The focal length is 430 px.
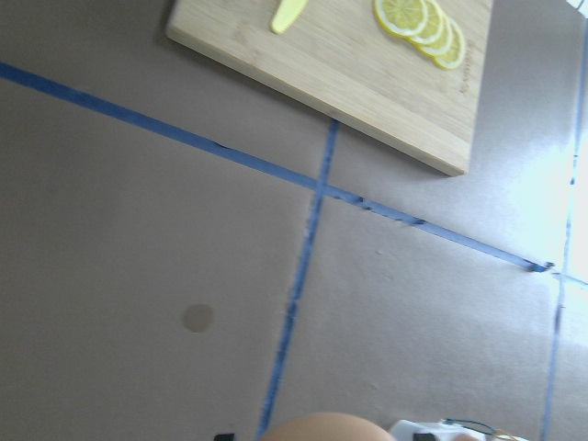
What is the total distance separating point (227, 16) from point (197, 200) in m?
0.15

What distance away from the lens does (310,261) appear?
1.184 feet

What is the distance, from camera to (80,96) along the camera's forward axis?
0.978ft

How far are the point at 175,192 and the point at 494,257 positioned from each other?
338mm

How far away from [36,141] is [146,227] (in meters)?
0.09

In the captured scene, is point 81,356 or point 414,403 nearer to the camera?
point 81,356

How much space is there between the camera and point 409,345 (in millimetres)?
396

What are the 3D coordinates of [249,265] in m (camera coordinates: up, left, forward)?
(-0.034, 0.036, 0.338)

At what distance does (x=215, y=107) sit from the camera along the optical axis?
13.37 inches

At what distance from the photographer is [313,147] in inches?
14.72

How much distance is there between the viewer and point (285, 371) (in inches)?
13.47

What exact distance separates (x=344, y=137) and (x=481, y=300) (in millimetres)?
223

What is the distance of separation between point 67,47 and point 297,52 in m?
0.17

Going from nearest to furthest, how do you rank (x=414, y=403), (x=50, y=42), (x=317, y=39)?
(x=50, y=42) → (x=317, y=39) → (x=414, y=403)

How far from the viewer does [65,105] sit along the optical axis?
294 mm

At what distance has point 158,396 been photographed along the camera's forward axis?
300 millimetres

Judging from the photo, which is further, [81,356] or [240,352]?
[240,352]

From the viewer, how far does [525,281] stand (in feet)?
1.55

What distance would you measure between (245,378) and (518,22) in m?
0.51

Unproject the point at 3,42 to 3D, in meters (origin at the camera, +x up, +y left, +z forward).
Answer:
(0.120, 0.194, 0.282)

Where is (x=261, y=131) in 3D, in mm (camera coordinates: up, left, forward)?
(76, 27, 354)

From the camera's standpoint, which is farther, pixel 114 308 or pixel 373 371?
pixel 373 371

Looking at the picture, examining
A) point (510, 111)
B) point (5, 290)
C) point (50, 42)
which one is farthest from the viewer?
point (510, 111)
